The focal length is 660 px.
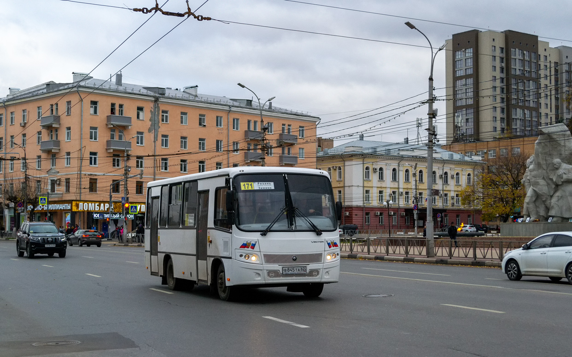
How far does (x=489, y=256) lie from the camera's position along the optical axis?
2781 centimetres

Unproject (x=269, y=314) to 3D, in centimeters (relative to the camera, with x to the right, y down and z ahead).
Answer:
(-29, 236, 1148)

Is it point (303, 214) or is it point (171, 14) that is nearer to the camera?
point (303, 214)

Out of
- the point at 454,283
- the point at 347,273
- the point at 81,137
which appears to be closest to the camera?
the point at 454,283

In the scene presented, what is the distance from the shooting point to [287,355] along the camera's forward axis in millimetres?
7734

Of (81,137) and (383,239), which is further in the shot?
(81,137)

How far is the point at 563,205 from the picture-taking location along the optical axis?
3662 centimetres

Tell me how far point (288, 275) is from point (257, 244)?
87cm

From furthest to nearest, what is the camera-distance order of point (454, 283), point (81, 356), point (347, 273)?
point (347, 273), point (454, 283), point (81, 356)

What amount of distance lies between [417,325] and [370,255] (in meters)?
25.4

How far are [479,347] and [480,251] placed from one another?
2068 cm

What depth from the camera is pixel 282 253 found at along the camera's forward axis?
1296cm

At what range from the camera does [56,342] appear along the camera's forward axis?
9.11 metres

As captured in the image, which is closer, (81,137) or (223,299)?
(223,299)

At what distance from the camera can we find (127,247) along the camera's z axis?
51.5 m

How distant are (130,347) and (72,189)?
2569 inches

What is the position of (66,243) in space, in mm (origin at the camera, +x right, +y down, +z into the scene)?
(-10880, 3224, 32812)

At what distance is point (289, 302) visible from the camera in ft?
43.5

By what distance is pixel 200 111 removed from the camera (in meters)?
78.1

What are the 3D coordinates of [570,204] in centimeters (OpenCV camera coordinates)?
(1557, 145, 3631)

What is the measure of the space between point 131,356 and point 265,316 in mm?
3523

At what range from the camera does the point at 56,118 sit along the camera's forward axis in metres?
71.4

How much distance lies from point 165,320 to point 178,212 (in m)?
5.33
